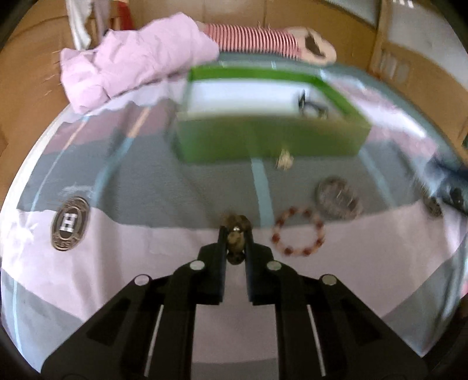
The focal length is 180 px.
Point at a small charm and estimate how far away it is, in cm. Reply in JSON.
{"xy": [284, 160], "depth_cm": 22.3}
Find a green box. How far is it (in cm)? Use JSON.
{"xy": [263, 140], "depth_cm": 20.9}
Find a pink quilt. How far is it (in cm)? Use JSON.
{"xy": [137, 70], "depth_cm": 36.2}
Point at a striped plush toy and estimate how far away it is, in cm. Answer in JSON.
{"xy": [263, 41], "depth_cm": 71.3}
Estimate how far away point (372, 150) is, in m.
0.27
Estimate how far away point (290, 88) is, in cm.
34.0
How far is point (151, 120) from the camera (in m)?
0.29
